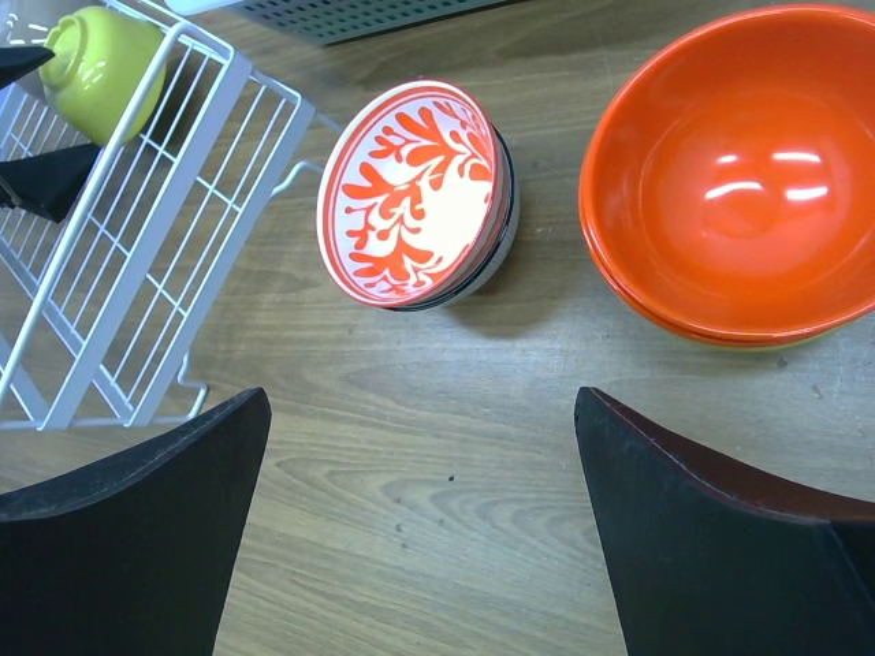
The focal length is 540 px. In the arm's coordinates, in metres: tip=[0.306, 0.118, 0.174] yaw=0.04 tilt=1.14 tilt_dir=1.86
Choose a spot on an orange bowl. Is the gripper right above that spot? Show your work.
Orange bowl: at (728, 192)
Where the gripper would land: (572, 420)
Gap right in the picture ≈ 0.083 m
Gap up in the picture ≈ 0.082 m
Picture right, in the arm's axes = (cos(yaw), sin(yaw)) = (cos(0.04), sin(0.04)) = (0.999, 0.040)
Picture up, in the arm's axes = (-sin(yaw), cos(yaw)) = (-0.040, 0.999)
Move = gap right × picture right + gap up × picture up = 0.083 × (0.999, 0.040) + 0.082 × (-0.040, 0.999) = (0.080, 0.085) m
New position = tip + move = (0.306, 0.118) + (0.080, 0.085) = (0.386, 0.203) m
Length of the move = √(0.080² + 0.085²) = 0.117 m
Lined up (within 0.02 m)? 0.117 ≥ 0.02, so no
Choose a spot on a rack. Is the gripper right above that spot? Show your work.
Rack: at (119, 280)
Where the gripper would land: (572, 420)
Gap right in the picture ≈ -0.230 m
Gap up in the picture ≈ 0.083 m
Picture right, in the arm's axes = (cos(yaw), sin(yaw)) = (cos(0.04), sin(0.04)) = (0.999, 0.040)
Picture up, in the arm's axes = (-sin(yaw), cos(yaw)) = (-0.040, 0.999)
Move = gap right × picture right + gap up × picture up = -0.230 × (0.999, 0.040) + 0.083 × (-0.040, 0.999) = (-0.233, 0.074) m
New position = tip + move = (0.306, 0.118) + (-0.233, 0.074) = (0.073, 0.192) m
Length of the move = √((-0.233)² + 0.074²) = 0.244 m
Lined up (within 0.02 m)? 0.244 ≥ 0.02, so no
